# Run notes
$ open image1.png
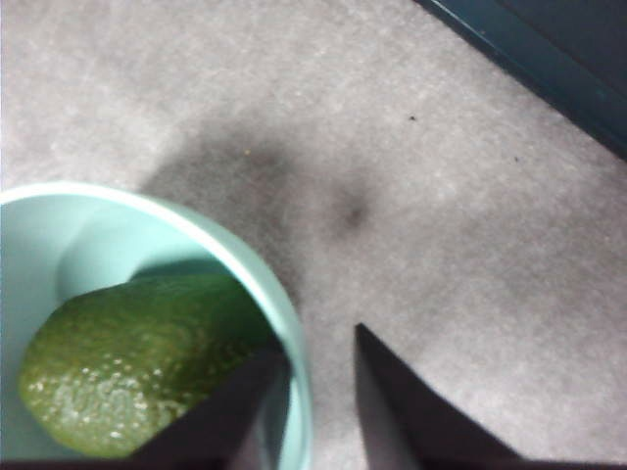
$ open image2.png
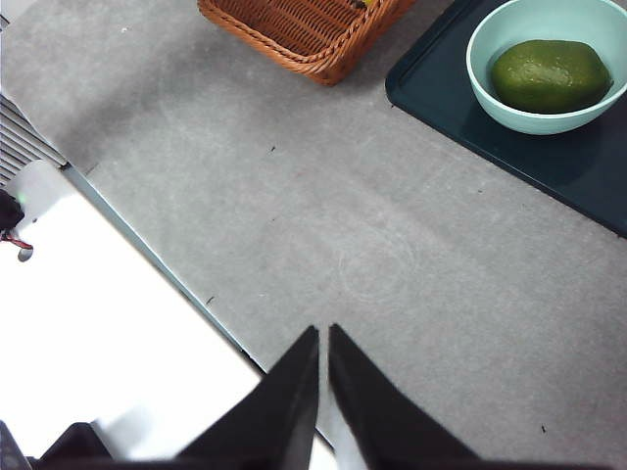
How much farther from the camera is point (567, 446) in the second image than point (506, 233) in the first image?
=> 5.7 inches
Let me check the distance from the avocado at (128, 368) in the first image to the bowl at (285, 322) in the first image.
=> 1.7 inches
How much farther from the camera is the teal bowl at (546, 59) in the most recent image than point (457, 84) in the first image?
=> 7.6 inches
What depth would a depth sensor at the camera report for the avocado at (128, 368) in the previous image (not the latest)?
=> 4.5 inches
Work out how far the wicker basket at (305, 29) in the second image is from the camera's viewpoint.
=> 18.7 inches
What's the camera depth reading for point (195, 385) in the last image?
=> 14.4 inches
